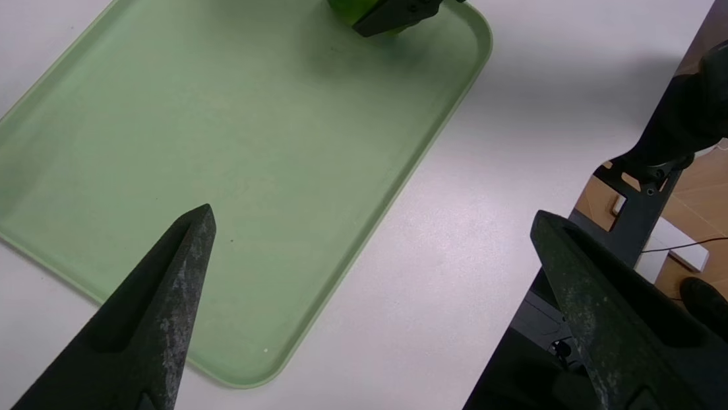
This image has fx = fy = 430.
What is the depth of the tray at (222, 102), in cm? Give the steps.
Physical span ≈ 27.3 cm
Edge pixels: (90, 26), (379, 218)
Apparent span = √((379 - 90)² + (218 - 26)²) = 347 px
Distance from the camera = focal length · physical span / apparent span = 430 · 27.3 / 347 = 33.8 cm
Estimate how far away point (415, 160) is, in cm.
36.1
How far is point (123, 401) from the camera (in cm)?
6.9
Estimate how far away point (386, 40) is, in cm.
37.4
